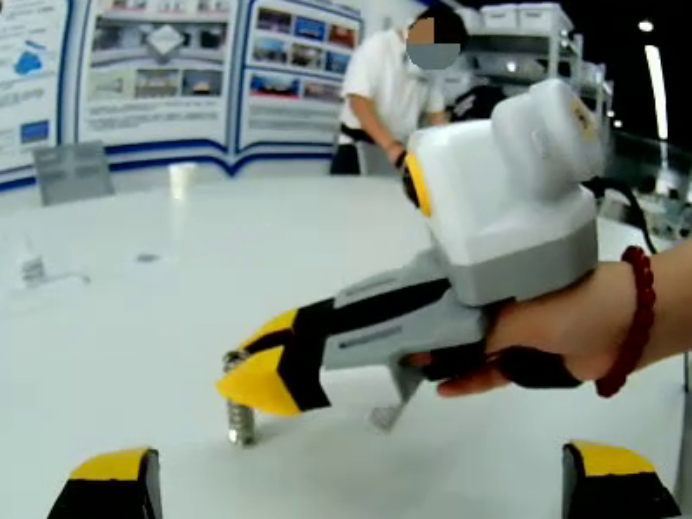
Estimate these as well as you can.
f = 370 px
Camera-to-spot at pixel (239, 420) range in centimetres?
That's 18.9 cm.
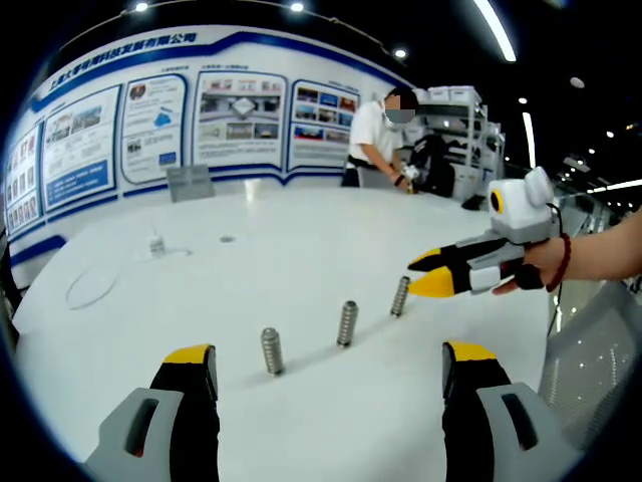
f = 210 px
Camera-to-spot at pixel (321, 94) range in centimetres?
That's 203.1 cm.
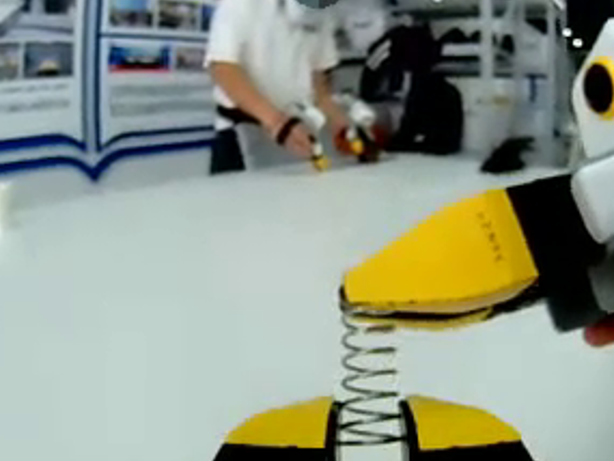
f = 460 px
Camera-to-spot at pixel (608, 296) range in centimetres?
That's 10.8 cm.
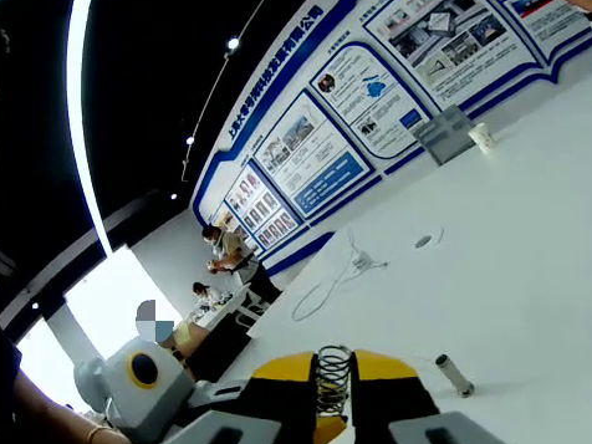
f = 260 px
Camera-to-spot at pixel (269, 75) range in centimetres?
That's 246.5 cm.
